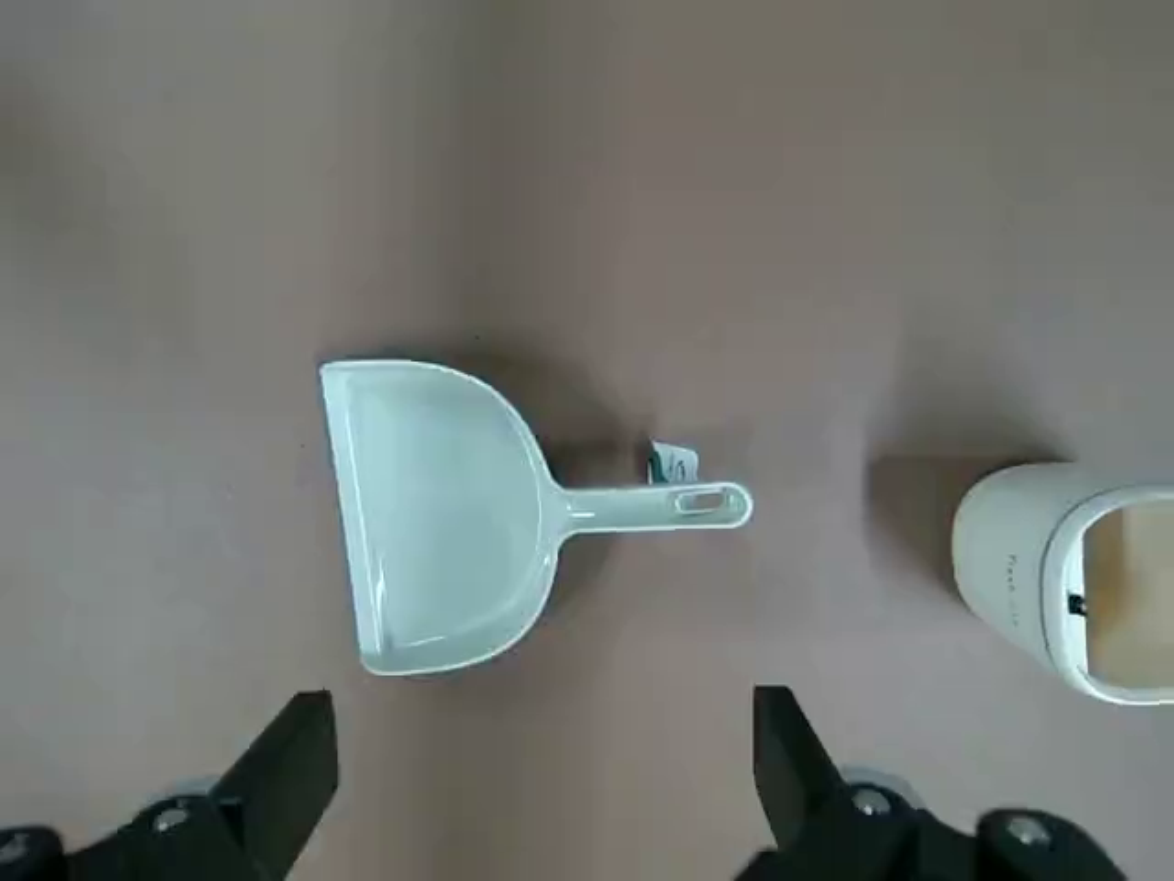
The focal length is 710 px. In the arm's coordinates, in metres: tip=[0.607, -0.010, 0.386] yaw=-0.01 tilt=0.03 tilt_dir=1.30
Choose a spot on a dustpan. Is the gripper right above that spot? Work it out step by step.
Dustpan: pixel (448, 514)
Spot straight below the gripper: (576, 472)
Gap right in the picture ≈ -0.097 m
Gap up in the picture ≈ -0.030 m
Picture right, in the arm's axes = (cos(yaw), sin(yaw)) = (cos(-0.01), sin(-0.01)) = (1.000, -0.010)
Picture up, in the arm's axes = (-sin(yaw), cos(yaw)) = (0.010, 1.000)
Move = gap right × picture right + gap up × picture up = -0.097 × (1.000, -0.010) + (-0.030) × (0.010, 1.000) = (-0.097, -0.029) m
Goal = tip + move = (0.607, -0.010) + (-0.097, -0.029) = (0.510, -0.039) m
Length of the move = √((-0.097)² + (-0.029)²) = 0.101 m
Lined up (within 0.02 m)? 0.101 ≥ 0.02, so no
